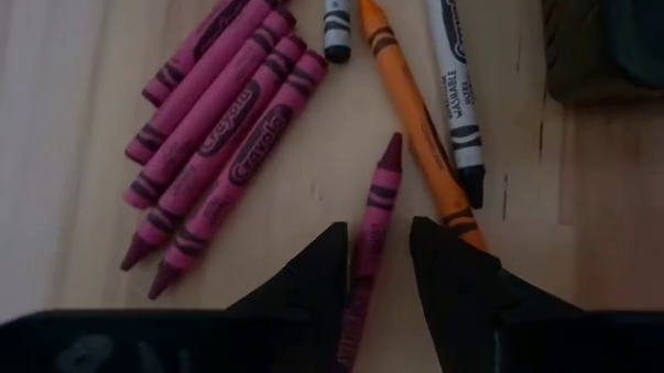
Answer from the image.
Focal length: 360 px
1. From the camera's view, which side of the grey-wrapped black-tipped crayon at x=466, y=140 should I push, right or left, to slide it away from the pink crayon at x=287, y=105?
left
2. If a divider were set up midway between the grey-wrapped black-tipped crayon at x=466, y=140 and the pink crayon at x=287, y=105, which compartment would the pink crayon at x=287, y=105 end up in, from the camera's view: right or left?
left
3. Scanning upward from the bottom edge of the image, which of the grey-wrapped black-tipped crayon at x=466, y=140 or the purple crayon at x=368, y=252 do you hit last?
the grey-wrapped black-tipped crayon
